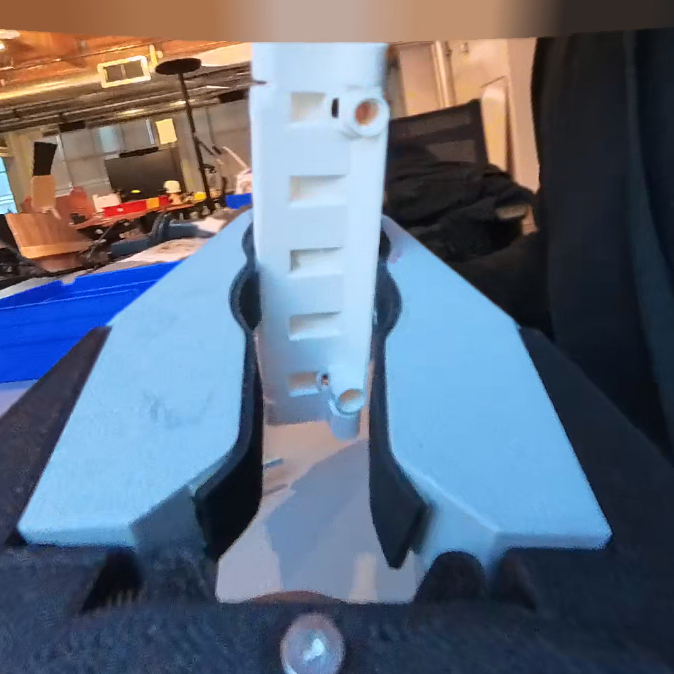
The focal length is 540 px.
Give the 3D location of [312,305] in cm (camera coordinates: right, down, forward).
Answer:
(-0.6, -0.8, 11.6)

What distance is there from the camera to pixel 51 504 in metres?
0.068

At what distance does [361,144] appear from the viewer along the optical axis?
98mm

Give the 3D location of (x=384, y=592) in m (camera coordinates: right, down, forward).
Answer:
(0.021, 0.114, 0.269)

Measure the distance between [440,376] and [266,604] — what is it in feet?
0.140

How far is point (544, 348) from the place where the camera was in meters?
0.092

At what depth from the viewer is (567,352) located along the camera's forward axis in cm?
27.8

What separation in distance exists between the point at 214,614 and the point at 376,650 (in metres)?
0.016

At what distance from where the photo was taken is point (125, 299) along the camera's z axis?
0.636 meters

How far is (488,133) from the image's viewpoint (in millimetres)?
4804

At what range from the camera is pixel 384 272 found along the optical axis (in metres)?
0.108

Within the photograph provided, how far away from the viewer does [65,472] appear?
2.81 inches

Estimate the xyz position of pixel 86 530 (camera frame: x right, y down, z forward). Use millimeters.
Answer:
(-30, 22, 66)

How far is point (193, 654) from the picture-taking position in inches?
2.10
